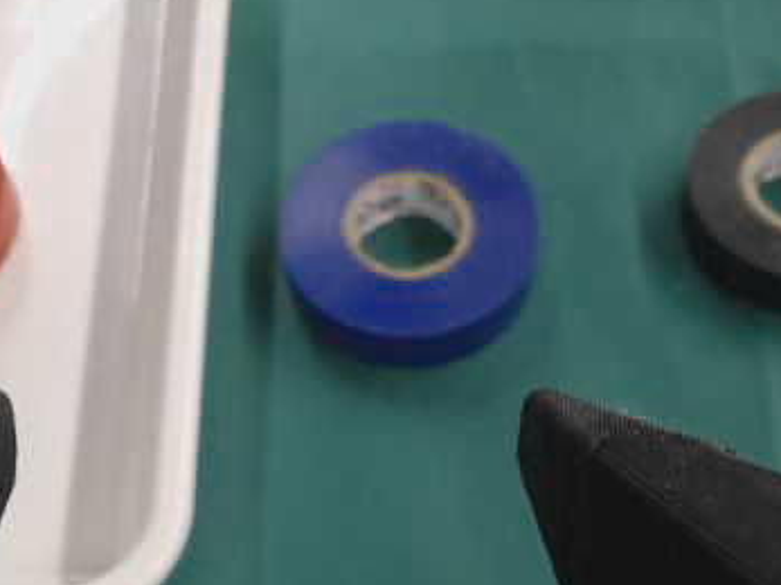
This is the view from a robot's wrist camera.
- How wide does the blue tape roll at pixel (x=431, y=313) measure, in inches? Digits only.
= 2.9
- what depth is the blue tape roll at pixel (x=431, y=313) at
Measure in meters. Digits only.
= 0.398
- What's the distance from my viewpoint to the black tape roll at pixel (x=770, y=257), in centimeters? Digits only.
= 39.6
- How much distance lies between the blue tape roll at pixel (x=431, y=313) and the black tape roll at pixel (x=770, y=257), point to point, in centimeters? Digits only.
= 9.5
